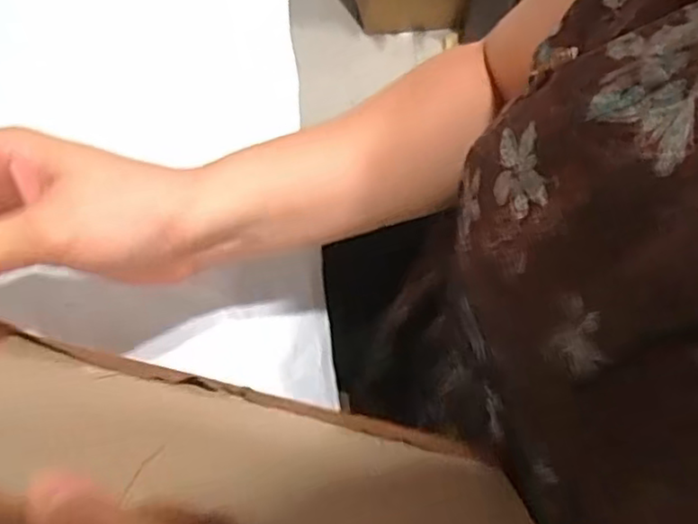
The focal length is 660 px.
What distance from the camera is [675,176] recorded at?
0.19 metres

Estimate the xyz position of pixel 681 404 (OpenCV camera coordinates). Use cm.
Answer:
(9.5, 4.0, 19.2)

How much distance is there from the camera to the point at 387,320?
483 millimetres

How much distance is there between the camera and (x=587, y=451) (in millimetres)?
221

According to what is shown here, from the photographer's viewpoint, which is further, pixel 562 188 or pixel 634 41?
pixel 562 188

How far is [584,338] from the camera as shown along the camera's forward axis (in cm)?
21.8

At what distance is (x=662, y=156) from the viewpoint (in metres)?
0.20

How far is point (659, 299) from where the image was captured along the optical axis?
18.7 centimetres

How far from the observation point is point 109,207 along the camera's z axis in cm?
26.3

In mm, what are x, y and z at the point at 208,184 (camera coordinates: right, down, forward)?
(-64, -35, 295)

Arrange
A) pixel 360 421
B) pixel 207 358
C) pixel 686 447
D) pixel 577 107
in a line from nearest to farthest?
pixel 686 447, pixel 577 107, pixel 360 421, pixel 207 358

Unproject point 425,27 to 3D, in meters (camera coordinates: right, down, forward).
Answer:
(0.157, -0.485, 1.348)

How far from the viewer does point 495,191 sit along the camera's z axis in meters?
0.26

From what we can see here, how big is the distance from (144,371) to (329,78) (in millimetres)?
1125

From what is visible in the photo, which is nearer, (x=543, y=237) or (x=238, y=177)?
(x=543, y=237)

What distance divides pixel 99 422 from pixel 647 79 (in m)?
0.22

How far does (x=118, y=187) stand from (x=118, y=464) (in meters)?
0.11

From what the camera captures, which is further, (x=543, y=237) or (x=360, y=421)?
(x=360, y=421)

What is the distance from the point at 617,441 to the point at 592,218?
0.07 m

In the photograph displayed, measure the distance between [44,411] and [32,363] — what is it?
39mm

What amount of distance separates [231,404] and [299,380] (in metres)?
0.12

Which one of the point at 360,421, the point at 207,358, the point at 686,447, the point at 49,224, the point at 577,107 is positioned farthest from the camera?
the point at 207,358

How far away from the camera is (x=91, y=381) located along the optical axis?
0.27 metres
